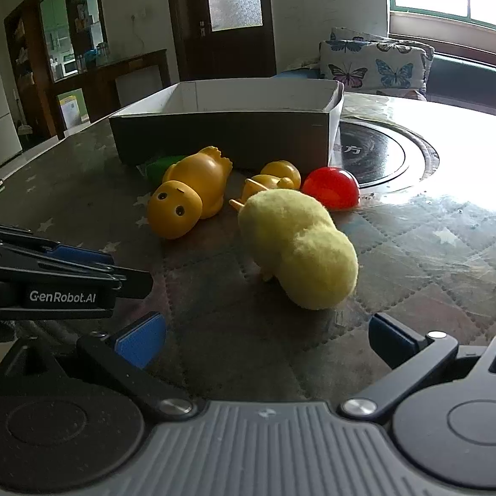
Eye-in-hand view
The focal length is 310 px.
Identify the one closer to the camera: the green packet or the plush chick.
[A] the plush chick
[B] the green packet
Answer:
A
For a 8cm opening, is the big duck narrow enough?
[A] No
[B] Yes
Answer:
B
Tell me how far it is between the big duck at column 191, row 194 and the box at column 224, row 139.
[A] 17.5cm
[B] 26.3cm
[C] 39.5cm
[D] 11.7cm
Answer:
D
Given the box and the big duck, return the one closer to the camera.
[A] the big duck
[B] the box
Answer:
A
